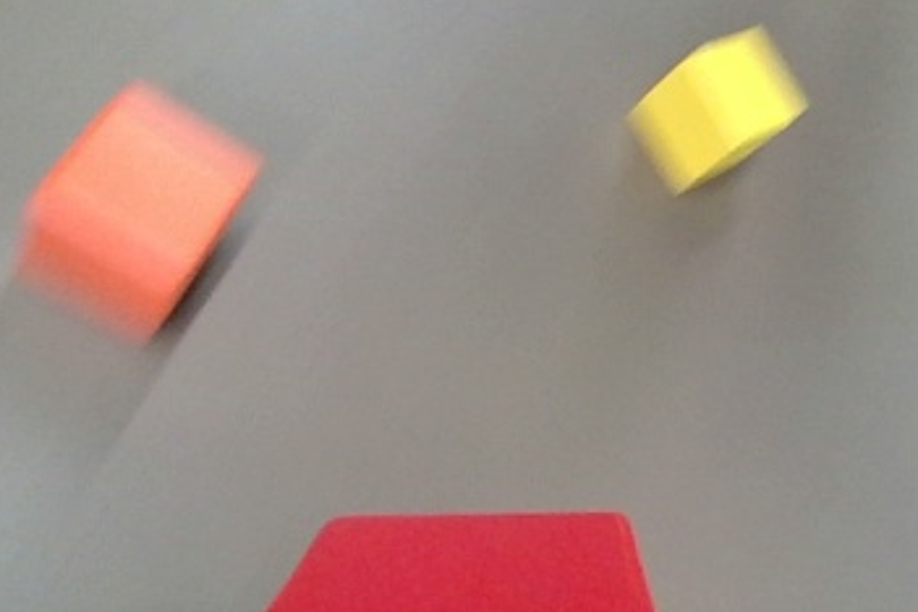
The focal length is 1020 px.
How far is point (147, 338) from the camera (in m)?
0.352
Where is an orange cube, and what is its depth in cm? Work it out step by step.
Location: (129, 215)
Edge pixels: (59, 163), (208, 256)
Apparent size = sqrt((208 - 59)**2 + (256 - 163)**2) = 176 px
Actual size ~ 5.3 cm
Depth = focal length * actual size / apparent size = 1020 * 5.3 / 176 = 30.7 cm
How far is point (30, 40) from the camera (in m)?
0.370
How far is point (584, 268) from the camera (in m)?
0.465
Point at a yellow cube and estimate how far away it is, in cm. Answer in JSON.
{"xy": [728, 98], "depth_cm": 48.0}
